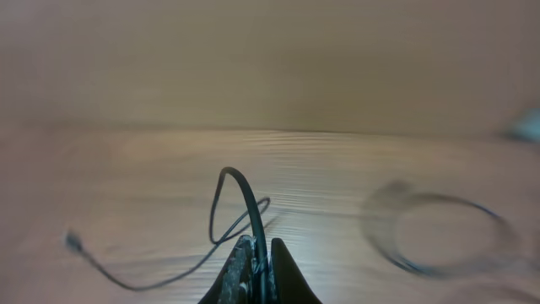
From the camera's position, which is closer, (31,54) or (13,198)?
(31,54)

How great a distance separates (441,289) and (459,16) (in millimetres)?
384

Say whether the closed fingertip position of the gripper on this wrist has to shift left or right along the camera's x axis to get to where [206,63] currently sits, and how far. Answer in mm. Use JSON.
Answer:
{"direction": "left", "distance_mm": 99}

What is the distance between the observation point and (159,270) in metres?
0.452

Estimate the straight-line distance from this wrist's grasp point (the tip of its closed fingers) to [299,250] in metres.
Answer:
0.386

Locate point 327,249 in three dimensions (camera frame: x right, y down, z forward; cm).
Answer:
(10.0, 16.3, 45.1)

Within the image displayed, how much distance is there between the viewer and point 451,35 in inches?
13.68

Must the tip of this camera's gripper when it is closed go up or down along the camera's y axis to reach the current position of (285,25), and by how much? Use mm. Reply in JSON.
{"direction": "up", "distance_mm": 202}

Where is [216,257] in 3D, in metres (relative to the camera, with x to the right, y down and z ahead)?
(-0.085, 0.178, 0.456)

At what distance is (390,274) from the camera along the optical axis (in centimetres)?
42.6

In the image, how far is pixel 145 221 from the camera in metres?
0.495

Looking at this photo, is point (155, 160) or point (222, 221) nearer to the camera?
point (222, 221)

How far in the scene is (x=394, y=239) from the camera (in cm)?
45.2

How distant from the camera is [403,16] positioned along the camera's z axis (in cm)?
33.4

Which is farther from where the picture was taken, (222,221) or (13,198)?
(13,198)

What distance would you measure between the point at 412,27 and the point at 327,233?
330 mm

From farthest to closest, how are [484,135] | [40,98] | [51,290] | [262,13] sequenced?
[40,98], [484,135], [51,290], [262,13]

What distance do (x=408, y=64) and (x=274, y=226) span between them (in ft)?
1.087

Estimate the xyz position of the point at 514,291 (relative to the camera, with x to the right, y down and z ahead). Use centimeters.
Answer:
(36.8, 21.0, 40.6)

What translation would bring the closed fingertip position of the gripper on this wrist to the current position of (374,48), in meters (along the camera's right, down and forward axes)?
(0.149, -0.177, 0.285)

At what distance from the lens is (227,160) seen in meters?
0.545

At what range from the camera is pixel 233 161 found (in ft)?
1.783

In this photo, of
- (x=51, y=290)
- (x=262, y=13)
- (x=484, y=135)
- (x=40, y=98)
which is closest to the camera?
(x=262, y=13)

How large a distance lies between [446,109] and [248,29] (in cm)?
36.0

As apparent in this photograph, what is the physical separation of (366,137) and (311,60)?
0.729 ft

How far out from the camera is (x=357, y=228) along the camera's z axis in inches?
18.29

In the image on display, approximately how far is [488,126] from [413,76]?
0.209 m
